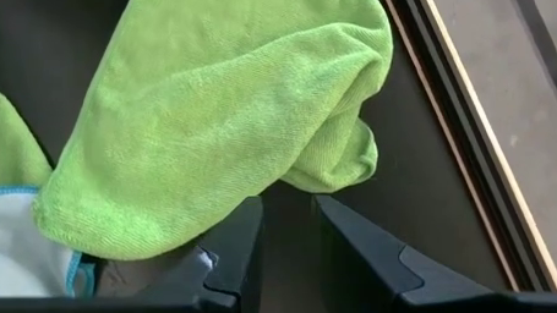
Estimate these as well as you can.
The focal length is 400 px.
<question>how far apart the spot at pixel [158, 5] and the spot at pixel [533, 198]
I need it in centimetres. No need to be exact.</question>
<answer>145 cm</answer>
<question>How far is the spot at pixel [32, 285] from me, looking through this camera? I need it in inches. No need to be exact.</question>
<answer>9 in</answer>
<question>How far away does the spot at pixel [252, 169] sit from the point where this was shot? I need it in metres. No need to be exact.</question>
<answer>0.28 m</answer>
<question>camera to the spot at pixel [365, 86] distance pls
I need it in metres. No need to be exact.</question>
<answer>0.31 m</answer>
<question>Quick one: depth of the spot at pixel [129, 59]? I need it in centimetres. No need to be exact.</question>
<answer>31 cm</answer>
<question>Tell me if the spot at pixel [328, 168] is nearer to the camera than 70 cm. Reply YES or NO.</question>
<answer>YES</answer>
